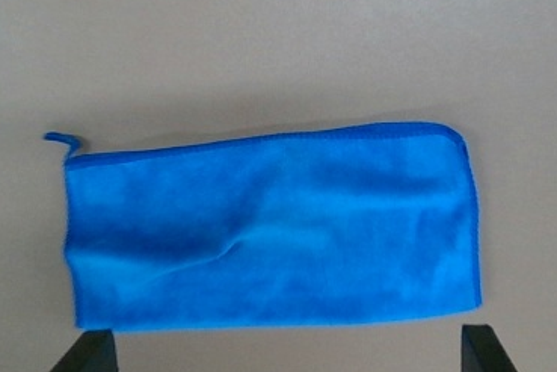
Is the blue cloth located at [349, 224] to the gripper's left or to its right? Right.
Tell me whether the jaws would still fall short of the blue cloth once pushed 24 inches along their axis. Write 1 for yes and 0 for no. 0
